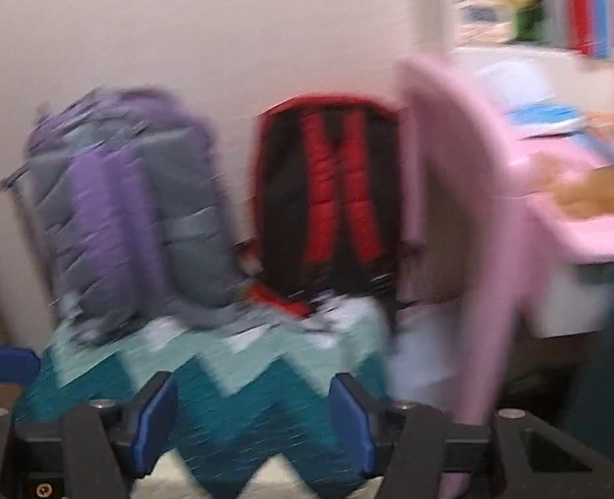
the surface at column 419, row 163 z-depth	805 mm
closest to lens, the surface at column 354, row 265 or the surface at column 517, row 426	The surface at column 517, row 426
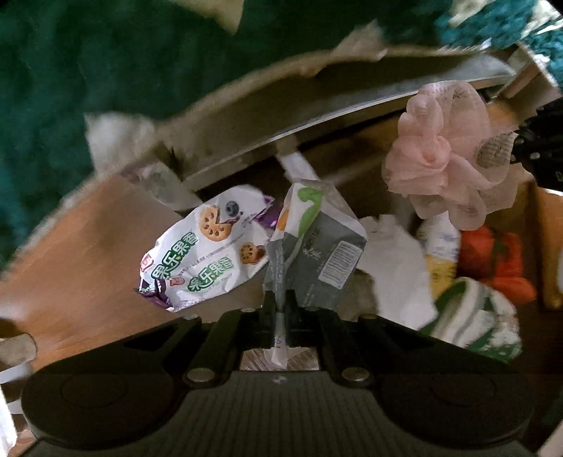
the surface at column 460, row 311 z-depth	233 mm
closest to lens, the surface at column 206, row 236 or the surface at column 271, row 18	The surface at column 271, row 18
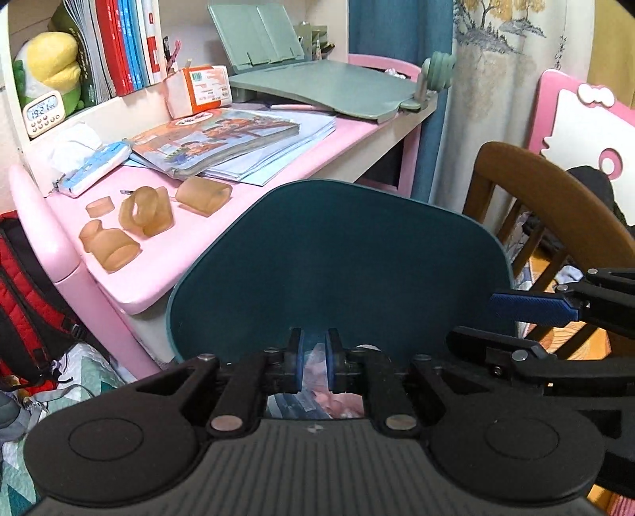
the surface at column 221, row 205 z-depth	248 mm
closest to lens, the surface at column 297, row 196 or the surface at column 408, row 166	The surface at column 297, row 196
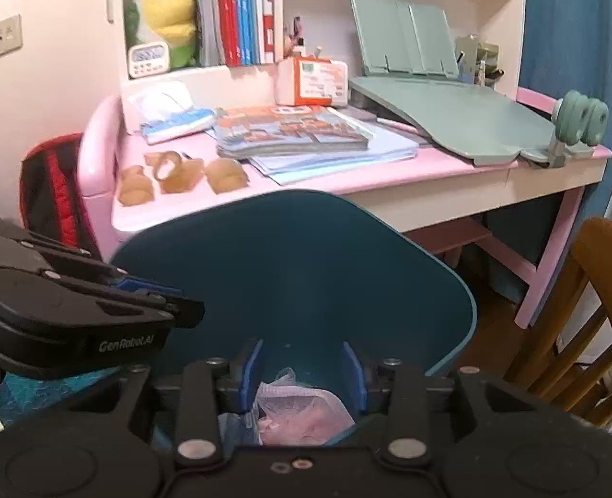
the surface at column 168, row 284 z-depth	296 mm
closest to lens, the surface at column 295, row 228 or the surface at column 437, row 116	The surface at column 295, row 228
